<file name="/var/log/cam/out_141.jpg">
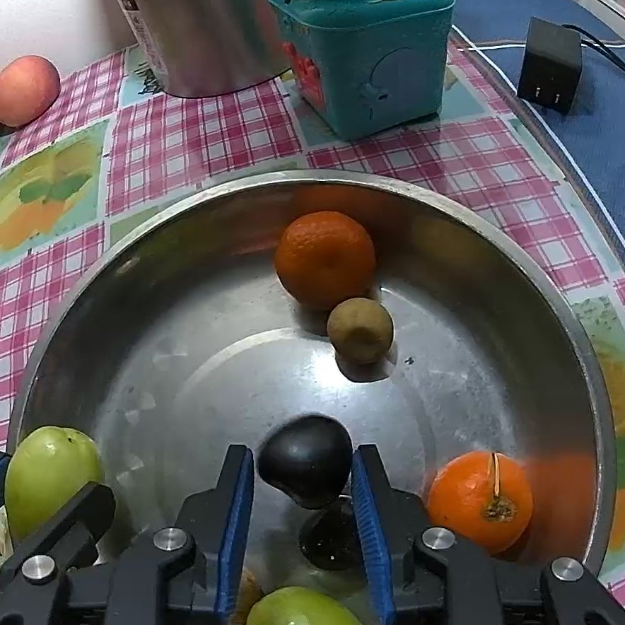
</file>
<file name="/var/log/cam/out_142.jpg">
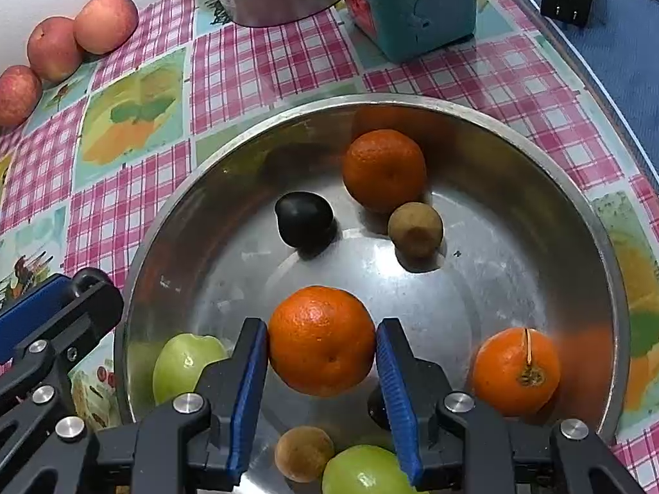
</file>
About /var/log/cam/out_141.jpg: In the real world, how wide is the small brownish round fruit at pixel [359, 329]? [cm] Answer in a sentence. Side to side, the width of the small brownish round fruit at pixel [359, 329] is about 2.4 centimeters.
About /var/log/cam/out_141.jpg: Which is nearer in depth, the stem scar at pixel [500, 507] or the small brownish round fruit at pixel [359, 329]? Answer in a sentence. Weighing the stem scar at pixel [500, 507] against the small brownish round fruit at pixel [359, 329] for camera distance, the nearer is the stem scar.
